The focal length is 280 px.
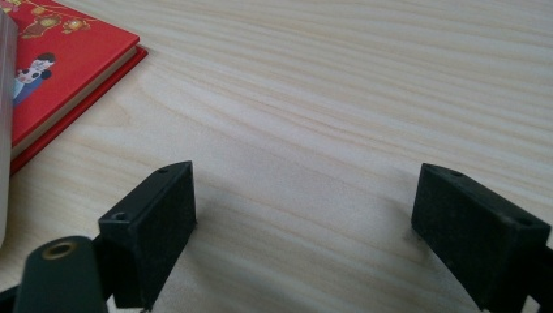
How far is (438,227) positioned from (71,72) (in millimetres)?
152

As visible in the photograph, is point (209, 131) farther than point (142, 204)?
Yes

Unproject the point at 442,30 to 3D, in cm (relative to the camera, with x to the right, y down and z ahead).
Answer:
(9.1, -6.9, 15.2)

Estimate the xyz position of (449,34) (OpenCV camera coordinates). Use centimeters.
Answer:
(9.3, -6.6, 15.1)

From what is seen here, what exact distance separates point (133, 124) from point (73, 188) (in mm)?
34

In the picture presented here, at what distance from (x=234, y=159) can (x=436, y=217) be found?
7.2cm

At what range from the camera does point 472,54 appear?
0.14m

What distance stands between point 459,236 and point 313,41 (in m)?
0.12

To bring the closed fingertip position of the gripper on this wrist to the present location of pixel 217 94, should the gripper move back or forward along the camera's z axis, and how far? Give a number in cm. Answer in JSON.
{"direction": "forward", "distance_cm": 1.8}

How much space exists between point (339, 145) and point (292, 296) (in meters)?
0.06

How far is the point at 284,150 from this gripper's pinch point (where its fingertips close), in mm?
13

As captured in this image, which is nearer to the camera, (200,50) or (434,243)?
(434,243)

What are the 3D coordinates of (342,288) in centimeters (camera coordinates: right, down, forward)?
(2.1, 4.2, 9.0)

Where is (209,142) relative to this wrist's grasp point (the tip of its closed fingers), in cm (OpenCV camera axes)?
(-3.6, -1.4, 0.5)

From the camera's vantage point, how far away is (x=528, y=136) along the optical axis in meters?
0.12

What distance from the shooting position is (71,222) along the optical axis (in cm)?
10.1

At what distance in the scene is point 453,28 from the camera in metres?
0.15

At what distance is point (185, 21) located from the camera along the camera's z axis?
157 mm

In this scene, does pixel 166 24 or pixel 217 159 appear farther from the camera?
pixel 166 24

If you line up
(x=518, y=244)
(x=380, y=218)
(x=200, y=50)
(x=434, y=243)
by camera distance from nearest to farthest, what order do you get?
(x=518, y=244)
(x=434, y=243)
(x=380, y=218)
(x=200, y=50)

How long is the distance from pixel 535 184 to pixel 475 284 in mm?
71

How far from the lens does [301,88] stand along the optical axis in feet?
0.43

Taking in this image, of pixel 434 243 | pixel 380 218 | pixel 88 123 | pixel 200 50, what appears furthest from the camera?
pixel 200 50

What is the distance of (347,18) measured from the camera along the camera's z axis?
0.16 meters

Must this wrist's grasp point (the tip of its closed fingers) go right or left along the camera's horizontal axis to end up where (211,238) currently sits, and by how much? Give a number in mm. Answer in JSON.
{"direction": "left", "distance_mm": 31}

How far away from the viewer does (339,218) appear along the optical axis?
0.10 meters

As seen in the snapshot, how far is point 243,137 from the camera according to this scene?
119mm
